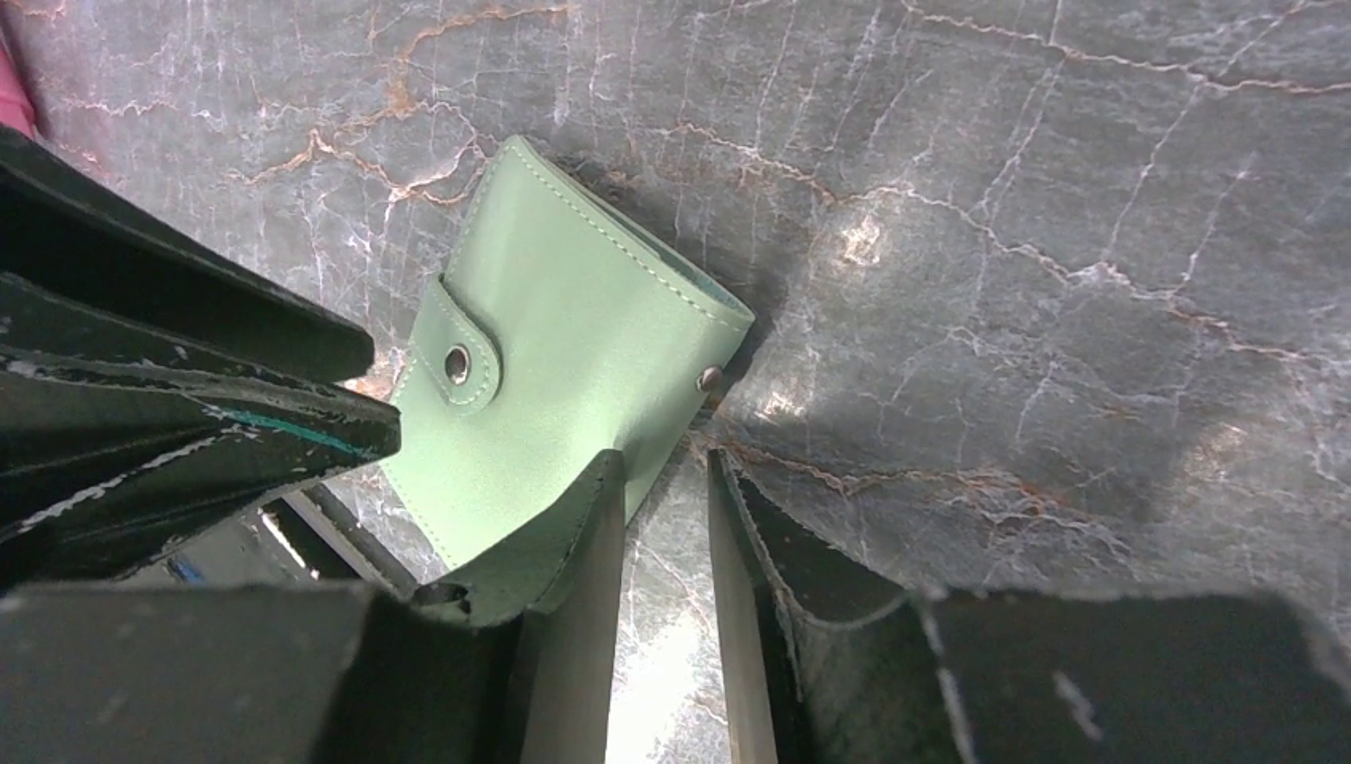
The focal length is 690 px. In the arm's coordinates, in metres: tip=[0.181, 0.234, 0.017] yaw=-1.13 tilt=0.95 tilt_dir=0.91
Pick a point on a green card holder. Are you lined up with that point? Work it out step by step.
Green card holder: pixel (579, 333)
Spot straight below the gripper: (674, 461)
Gap right in the image ≈ -0.021 m
Gap up in the image ≈ 0.029 m
Image right, in the arm's axes = (cos(yaw), sin(yaw)) = (cos(-1.13), sin(-1.13)) = (0.427, -0.904)
Image up, in the arm's axes = (-sin(yaw), cos(yaw)) = (0.904, 0.427)
Move = gap right * image right + gap up * image up = -0.021 * (0.427, -0.904) + 0.029 * (0.904, 0.427) = (0.017, 0.031) m
Goal = tip + move = (0.181, 0.234) + (0.017, 0.031) = (0.198, 0.265) m
Length of the move = sqrt(0.017^2 + 0.031^2) = 0.035 m
Lined up (within 0.02 m)? 0.035 >= 0.02, so no
